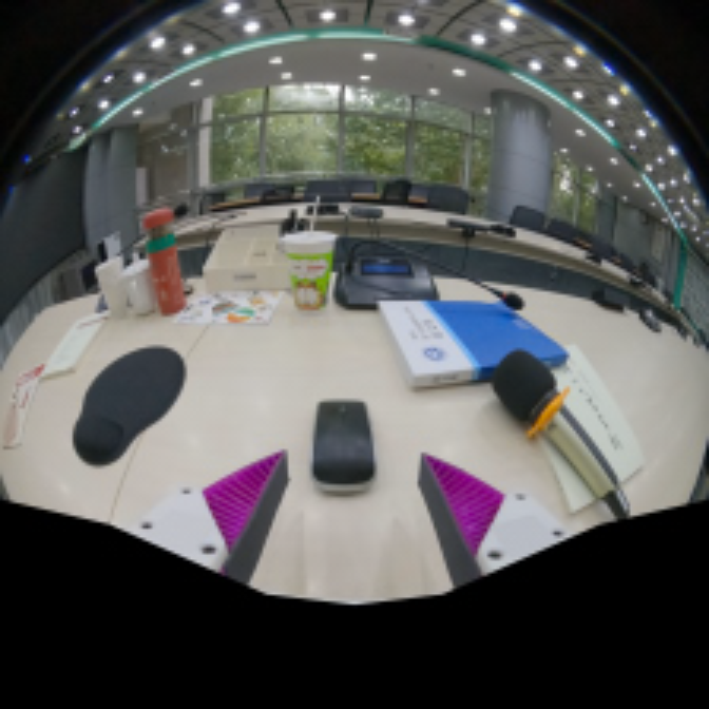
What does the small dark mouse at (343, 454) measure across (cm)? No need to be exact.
5 cm

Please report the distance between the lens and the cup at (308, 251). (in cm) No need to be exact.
41 cm

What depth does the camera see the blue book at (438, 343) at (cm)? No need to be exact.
38 cm

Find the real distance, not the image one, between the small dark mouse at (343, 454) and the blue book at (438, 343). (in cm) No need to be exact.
22 cm

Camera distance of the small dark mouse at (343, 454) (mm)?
229 mm

